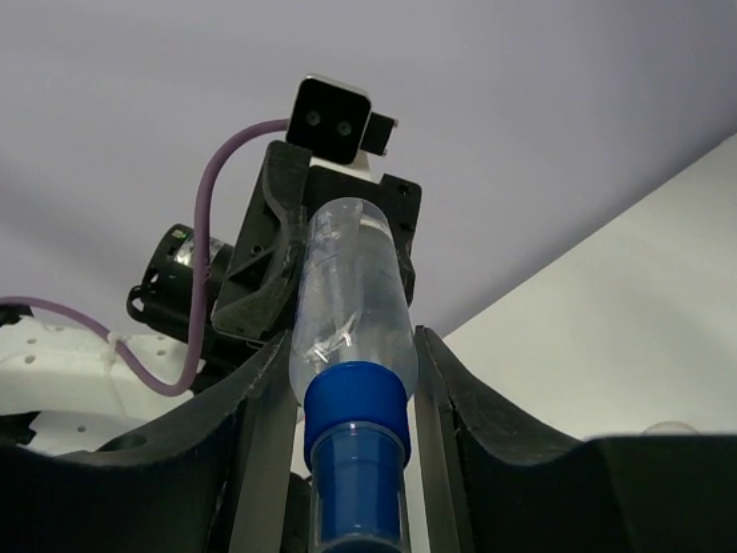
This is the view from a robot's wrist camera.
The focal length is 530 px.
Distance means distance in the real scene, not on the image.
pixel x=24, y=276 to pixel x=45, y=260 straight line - 0.03 metres
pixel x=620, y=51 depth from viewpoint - 0.67 metres
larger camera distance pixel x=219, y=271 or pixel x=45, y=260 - Pixel x=45, y=260
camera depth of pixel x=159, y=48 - 0.58 metres
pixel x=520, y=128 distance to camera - 0.69 metres
